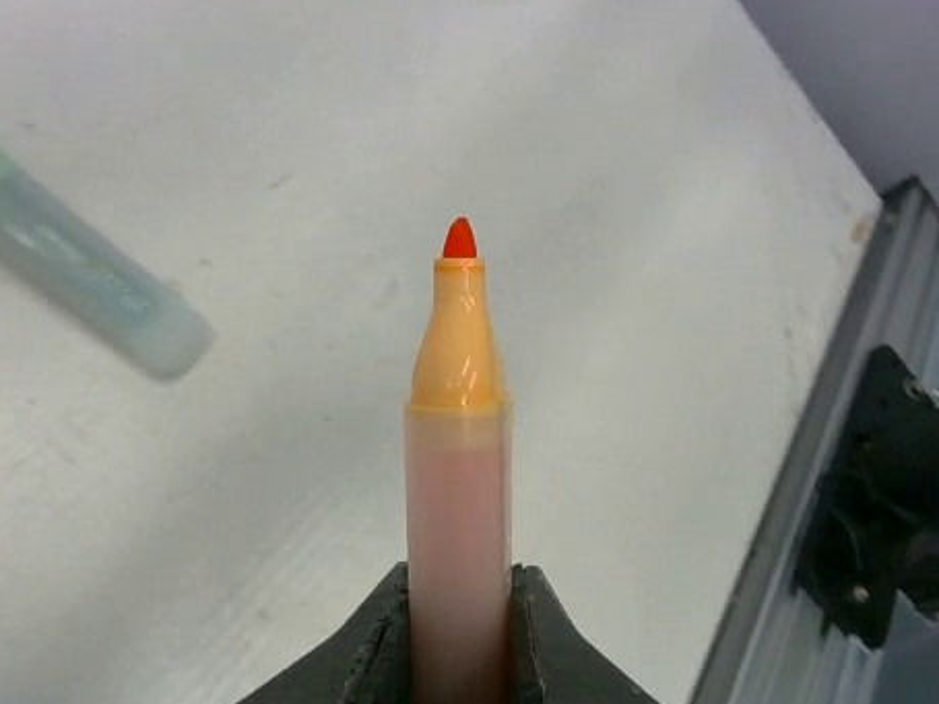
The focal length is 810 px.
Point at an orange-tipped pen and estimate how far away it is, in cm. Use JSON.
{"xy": [457, 416], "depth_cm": 11.2}
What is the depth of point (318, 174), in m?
0.314
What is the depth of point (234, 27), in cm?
30.9
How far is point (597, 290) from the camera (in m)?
0.392
